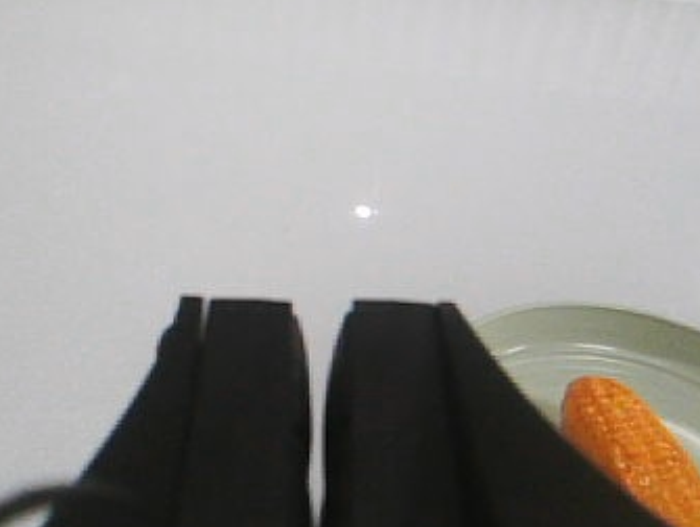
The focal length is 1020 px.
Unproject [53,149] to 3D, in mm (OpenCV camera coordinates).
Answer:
(-171, -65, 582)

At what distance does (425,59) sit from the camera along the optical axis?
726mm

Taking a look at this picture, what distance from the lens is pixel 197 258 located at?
0.525 m

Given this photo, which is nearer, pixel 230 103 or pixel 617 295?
pixel 617 295

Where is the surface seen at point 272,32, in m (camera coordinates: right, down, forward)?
(-0.056, -0.167, 0.728)

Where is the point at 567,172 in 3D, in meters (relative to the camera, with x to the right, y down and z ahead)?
(0.134, -0.056, 0.634)

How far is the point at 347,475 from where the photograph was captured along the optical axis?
90 mm

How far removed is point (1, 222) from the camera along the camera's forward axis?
526mm

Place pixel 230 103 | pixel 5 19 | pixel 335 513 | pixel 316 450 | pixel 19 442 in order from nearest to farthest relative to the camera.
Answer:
pixel 335 513 → pixel 316 450 → pixel 19 442 → pixel 230 103 → pixel 5 19

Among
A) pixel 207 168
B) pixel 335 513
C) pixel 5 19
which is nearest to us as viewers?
pixel 335 513

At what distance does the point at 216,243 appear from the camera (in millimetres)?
536

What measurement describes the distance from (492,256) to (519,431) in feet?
1.561

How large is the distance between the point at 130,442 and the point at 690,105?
69.5 centimetres

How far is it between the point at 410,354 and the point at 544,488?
0.028 metres

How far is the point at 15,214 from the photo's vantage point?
532mm

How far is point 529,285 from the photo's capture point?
1.781 ft

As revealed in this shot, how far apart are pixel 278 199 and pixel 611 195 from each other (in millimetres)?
202

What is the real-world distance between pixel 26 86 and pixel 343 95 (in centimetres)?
20.4

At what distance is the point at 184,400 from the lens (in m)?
0.095

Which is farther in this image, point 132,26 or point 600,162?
point 132,26

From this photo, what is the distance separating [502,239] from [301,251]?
0.115 m

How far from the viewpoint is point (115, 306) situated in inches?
19.33
